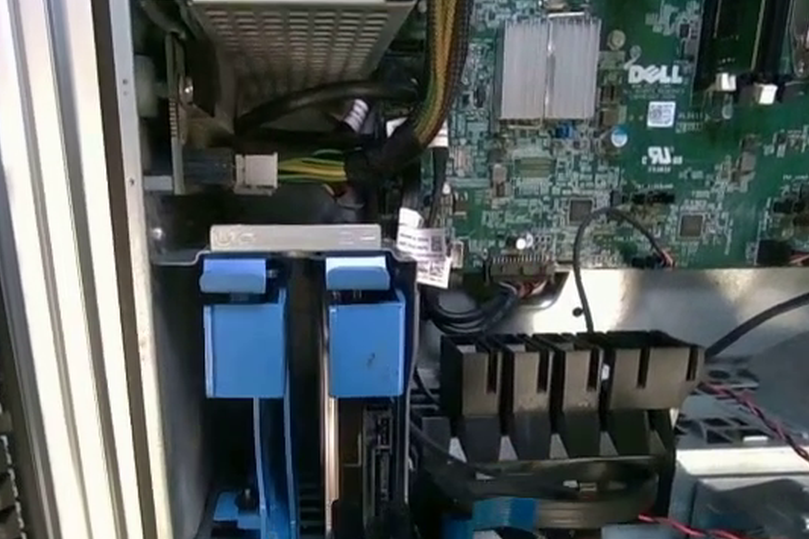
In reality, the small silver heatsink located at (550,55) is 4.6 centimeters wide.
